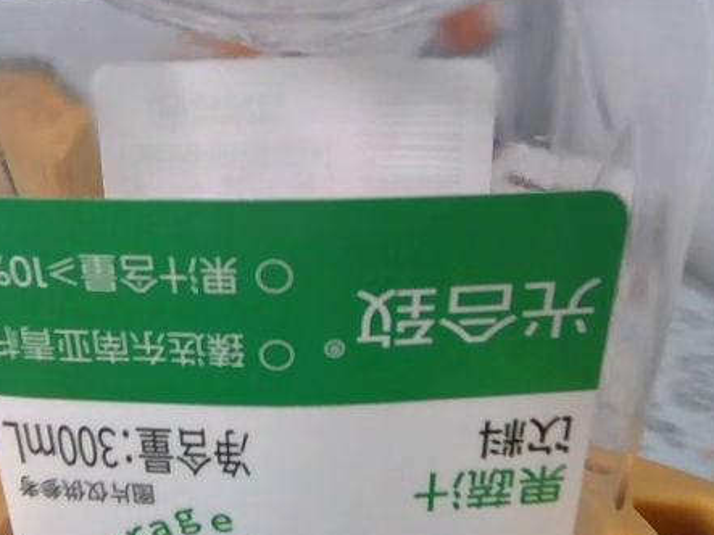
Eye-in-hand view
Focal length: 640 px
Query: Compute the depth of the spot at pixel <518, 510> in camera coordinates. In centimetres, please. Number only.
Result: 6.1
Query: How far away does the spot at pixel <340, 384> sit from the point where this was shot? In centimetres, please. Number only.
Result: 5.6
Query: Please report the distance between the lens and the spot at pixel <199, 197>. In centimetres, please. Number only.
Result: 5.1
